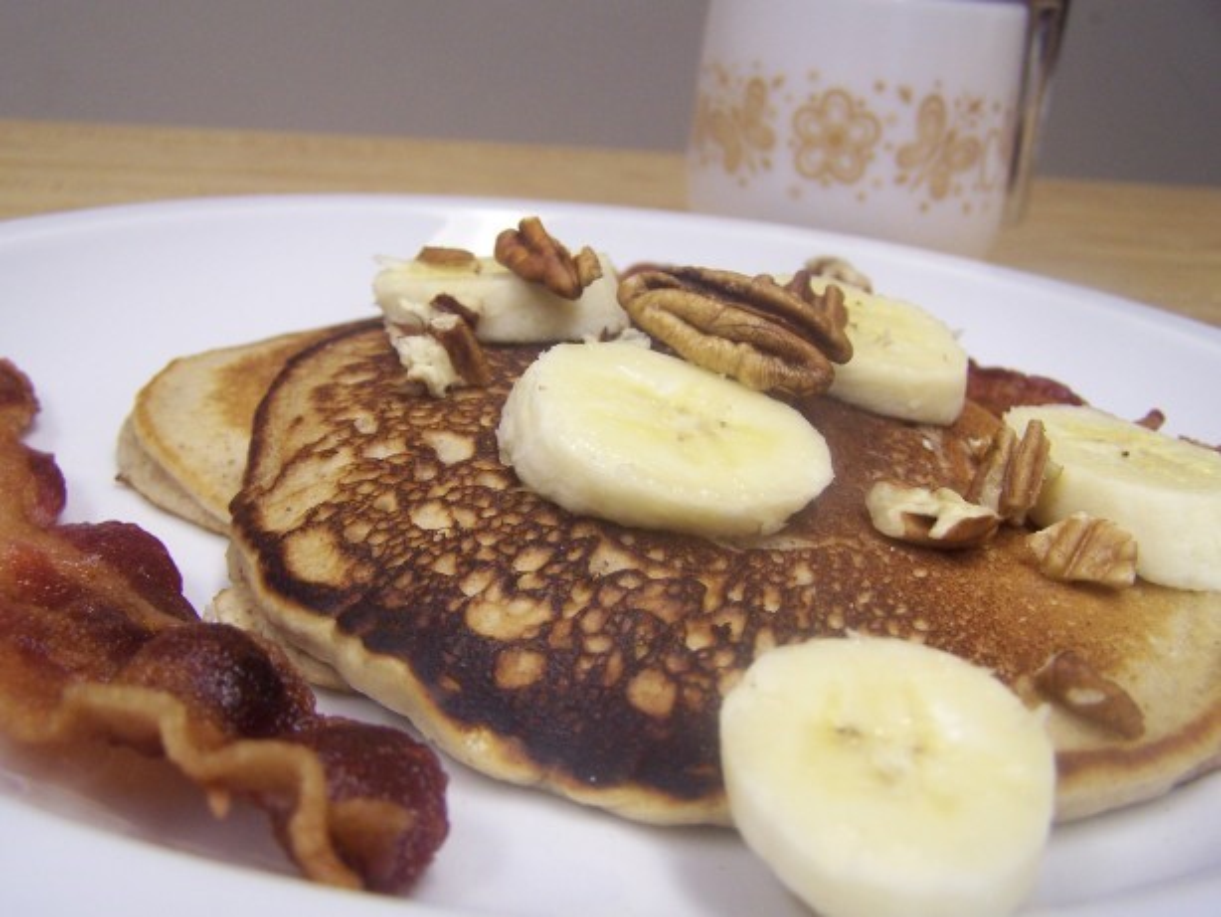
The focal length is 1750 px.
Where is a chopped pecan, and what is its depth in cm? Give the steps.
Position in the image: (738, 327)
Edge pixels: (619, 285), (850, 355)
Size in pixels = √((850 - 619)² + (355 - 285)²) = 241 px
True size ≈ 2.6 cm
Depth = focal length × true size / size in pixels = 1750 × 2.6 / 241 = 18.9 cm
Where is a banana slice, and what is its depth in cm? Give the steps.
Position in the image: (657, 442)
Edge pixels: (506, 406), (828, 482)
Size in pixels = √((828 - 506)² + (482 - 406)²) = 331 px
True size ≈ 3.3 cm
Depth = focal length × true size / size in pixels = 1750 × 3.3 / 331 = 17.4 cm
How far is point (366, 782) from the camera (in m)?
0.147
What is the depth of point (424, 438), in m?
0.188
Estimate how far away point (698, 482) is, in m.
0.170
